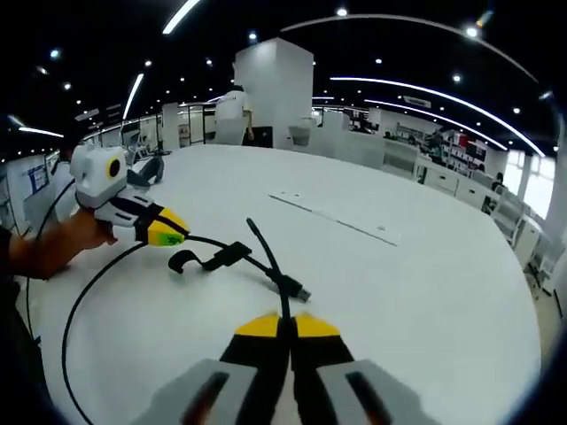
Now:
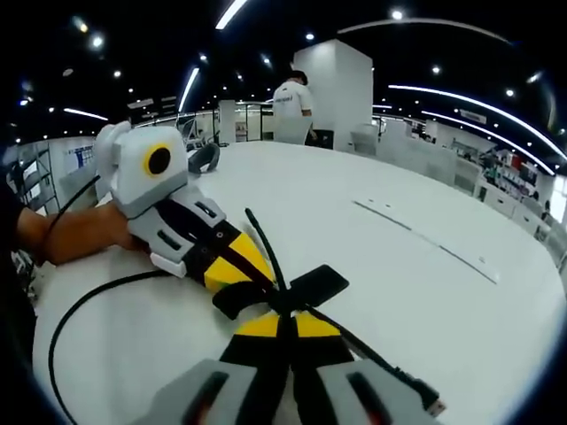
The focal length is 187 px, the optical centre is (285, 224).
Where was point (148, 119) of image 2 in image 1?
[94, 130]
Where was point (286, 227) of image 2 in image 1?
[215, 220]
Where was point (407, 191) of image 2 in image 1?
[324, 180]
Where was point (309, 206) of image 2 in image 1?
[234, 203]
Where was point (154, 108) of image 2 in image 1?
[100, 118]
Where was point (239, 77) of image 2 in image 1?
[182, 79]
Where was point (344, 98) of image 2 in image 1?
[283, 94]
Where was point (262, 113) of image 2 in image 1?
[204, 114]
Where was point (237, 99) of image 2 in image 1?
[180, 101]
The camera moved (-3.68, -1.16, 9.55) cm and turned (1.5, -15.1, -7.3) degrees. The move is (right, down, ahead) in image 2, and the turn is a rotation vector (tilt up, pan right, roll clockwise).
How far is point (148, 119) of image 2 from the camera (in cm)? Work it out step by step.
Same point in image 1: (94, 130)
Lens distortion: too large to triangulate
Depth ≈ 448.6 cm
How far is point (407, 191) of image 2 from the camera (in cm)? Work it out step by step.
Same point in image 1: (324, 180)
Lens distortion: too large to triangulate
Depth ≈ 38.4 cm
